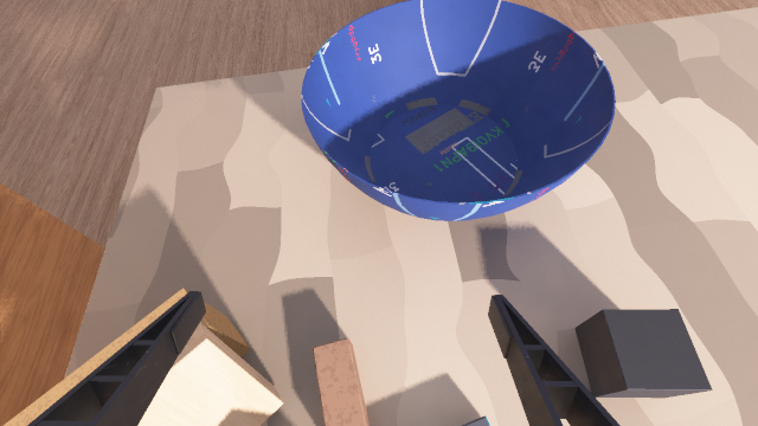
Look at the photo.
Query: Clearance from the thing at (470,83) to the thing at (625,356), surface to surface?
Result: approx. 7.4 cm
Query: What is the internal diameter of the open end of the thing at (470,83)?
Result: approx. 21.2 cm
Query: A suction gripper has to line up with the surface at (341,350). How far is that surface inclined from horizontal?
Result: approx. 0 deg
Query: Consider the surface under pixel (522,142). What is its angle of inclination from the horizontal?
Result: approx. 54 deg
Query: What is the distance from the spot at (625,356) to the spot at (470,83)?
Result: approx. 25.6 cm
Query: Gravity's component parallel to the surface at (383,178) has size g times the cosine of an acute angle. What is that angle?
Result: approx. 89 deg
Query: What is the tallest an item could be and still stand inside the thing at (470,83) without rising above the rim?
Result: approx. 8.3 cm
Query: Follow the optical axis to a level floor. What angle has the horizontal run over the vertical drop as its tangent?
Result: approx. 32 deg
